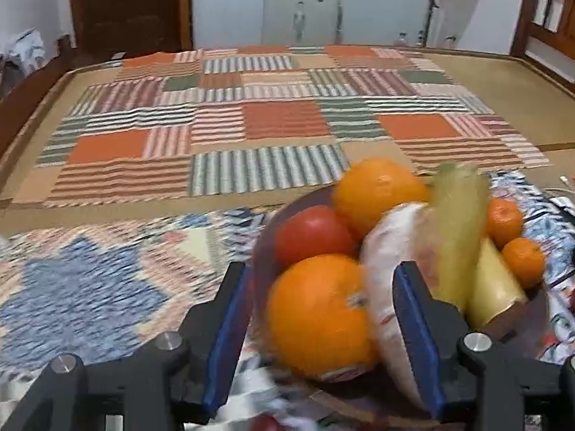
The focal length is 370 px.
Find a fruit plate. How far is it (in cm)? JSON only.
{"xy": [372, 398], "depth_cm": 15.5}
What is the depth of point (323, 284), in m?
0.160
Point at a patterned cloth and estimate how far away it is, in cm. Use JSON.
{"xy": [239, 119], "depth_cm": 79.5}
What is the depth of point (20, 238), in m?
0.238
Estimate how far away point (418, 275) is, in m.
0.107
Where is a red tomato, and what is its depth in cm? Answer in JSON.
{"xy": [312, 233], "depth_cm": 20.5}
